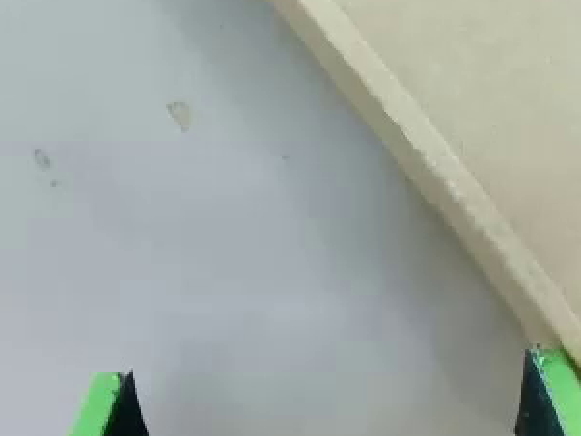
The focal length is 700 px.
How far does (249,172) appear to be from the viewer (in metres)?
0.231

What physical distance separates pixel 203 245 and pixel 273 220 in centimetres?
2.5

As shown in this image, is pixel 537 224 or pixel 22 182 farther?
pixel 22 182

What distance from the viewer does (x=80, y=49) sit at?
9.33 inches

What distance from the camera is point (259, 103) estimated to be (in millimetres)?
230

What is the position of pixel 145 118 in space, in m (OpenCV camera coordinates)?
(-0.050, -0.034, 0.235)

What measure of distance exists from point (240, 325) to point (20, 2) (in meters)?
0.142

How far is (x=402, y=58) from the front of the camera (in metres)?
0.147

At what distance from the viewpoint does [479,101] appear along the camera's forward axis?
14.2cm

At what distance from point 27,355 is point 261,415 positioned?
86 mm

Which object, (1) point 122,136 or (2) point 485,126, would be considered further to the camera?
(1) point 122,136

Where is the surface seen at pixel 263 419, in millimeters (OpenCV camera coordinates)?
(-9, 68, 230)

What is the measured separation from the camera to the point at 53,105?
238 millimetres

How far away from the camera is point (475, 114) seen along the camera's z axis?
0.143 meters

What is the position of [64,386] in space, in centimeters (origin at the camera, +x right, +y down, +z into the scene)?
(-7.8, 6.0, 23.0)

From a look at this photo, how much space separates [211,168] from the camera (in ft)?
0.761

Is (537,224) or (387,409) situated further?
(387,409)

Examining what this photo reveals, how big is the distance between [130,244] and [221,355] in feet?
0.160

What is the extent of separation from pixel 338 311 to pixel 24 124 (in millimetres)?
129

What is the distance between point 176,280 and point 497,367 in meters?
0.110

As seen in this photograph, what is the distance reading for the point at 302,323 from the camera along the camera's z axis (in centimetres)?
22.9
